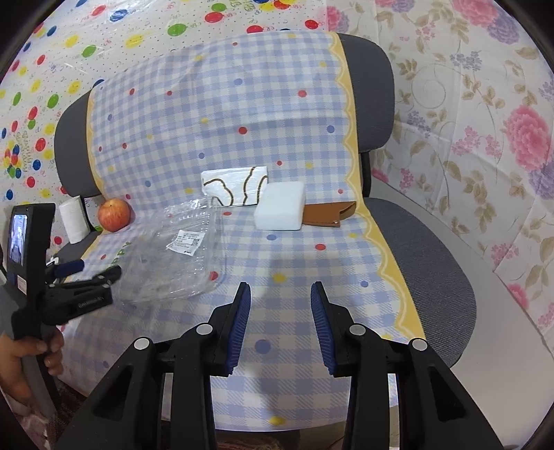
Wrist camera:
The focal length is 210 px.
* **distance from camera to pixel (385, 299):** 21.2 cm.
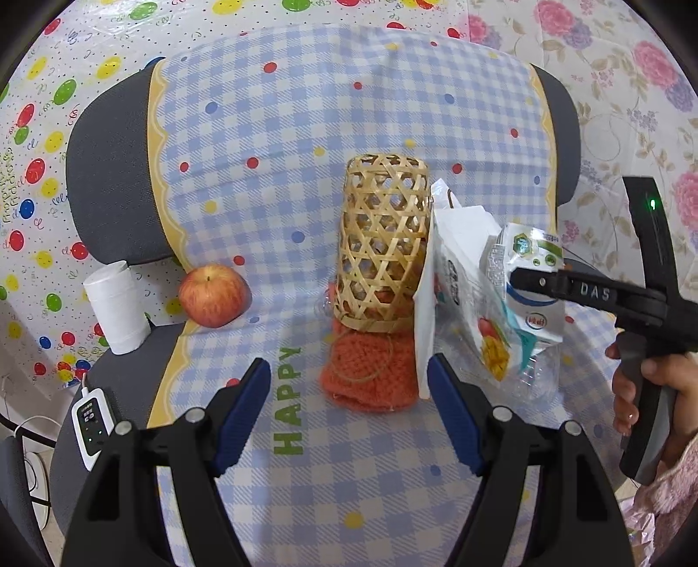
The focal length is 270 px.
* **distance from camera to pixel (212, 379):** 23.5 cm.
